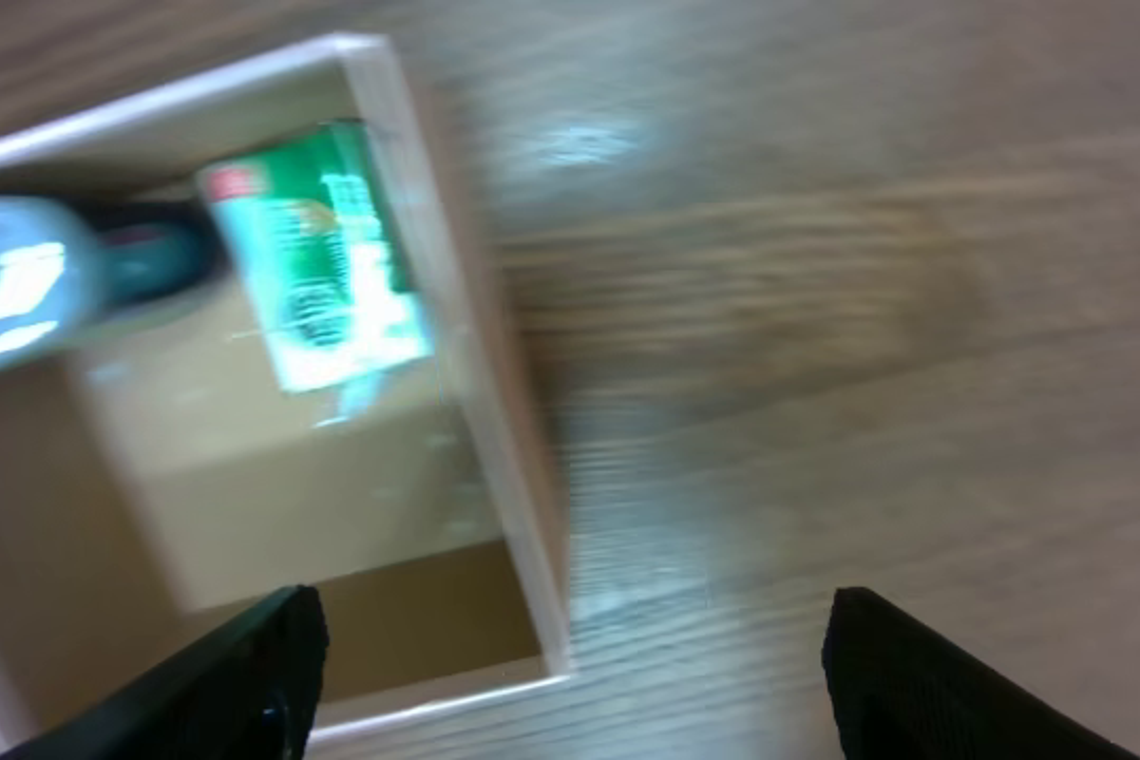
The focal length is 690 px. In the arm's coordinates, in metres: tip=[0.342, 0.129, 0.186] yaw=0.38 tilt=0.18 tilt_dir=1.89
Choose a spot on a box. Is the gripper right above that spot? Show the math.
Box: pixel (131, 488)
Going straight down, the gripper lands at: (561, 347)
Offset right in the picture: about -0.188 m
Offset up in the picture: about -0.065 m
Picture right, in the arm's axes = (cos(yaw), sin(yaw)) = (cos(0.38), sin(0.38)) = (0.929, 0.371)
Picture up, in the arm's axes = (-sin(yaw), cos(yaw)) = (-0.371, 0.929)
Move = offset right * picture right + offset up * picture up = -0.188 * (0.929, 0.371) + (-0.065) * (-0.371, 0.929) = (-0.151, -0.130) m
Target = tip + move = (0.342, 0.129) + (-0.151, -0.130) = (0.191, -0.001) m
Length of the move = sqrt((-0.151)^2 + (-0.130)^2) = 0.199 m
Lined up (within 0.02 m)? 0.199 >= 0.02, so no
